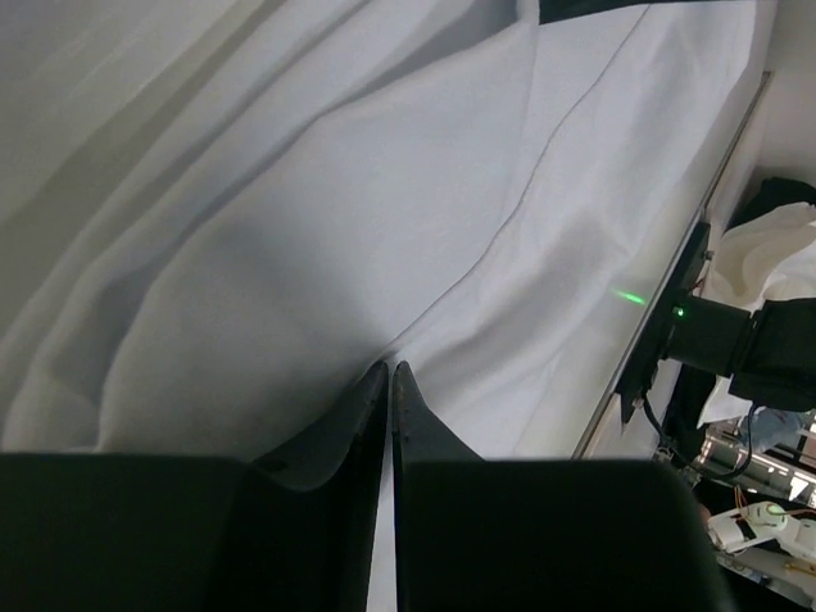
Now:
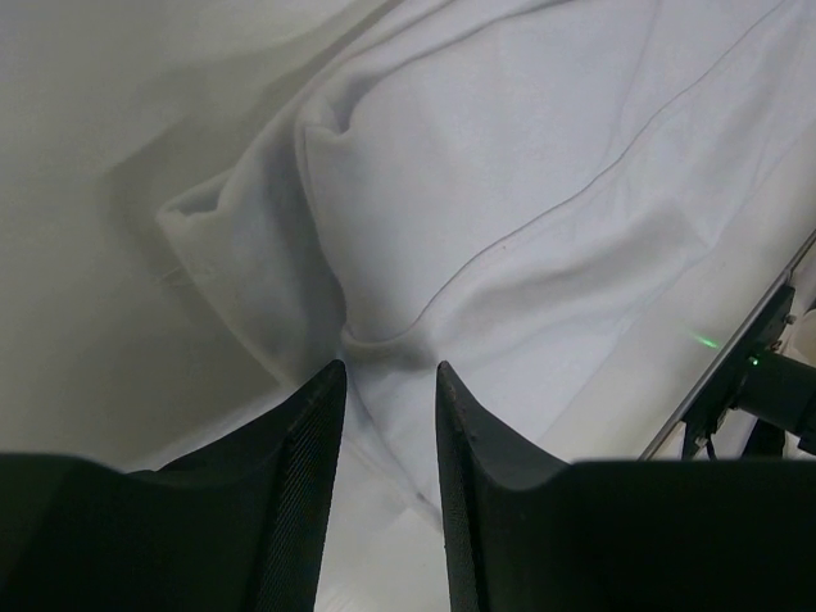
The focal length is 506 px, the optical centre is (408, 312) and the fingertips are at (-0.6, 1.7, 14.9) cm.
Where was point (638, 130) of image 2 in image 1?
[534, 164]
